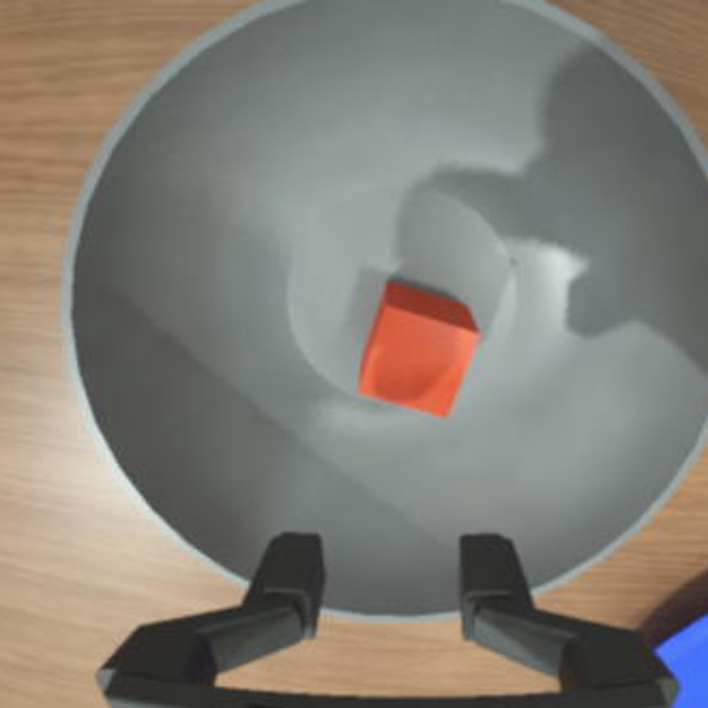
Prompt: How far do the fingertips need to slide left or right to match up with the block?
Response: 0.2 inches right.

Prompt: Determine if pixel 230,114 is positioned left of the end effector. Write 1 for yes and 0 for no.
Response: 1

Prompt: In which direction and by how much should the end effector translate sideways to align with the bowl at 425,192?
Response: 0.3 inches right.

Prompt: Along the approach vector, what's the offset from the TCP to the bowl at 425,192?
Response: 2.7 inches.

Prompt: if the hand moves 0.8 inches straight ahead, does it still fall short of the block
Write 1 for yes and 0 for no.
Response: 1

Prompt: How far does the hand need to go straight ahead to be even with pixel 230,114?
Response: 1.8 inches.

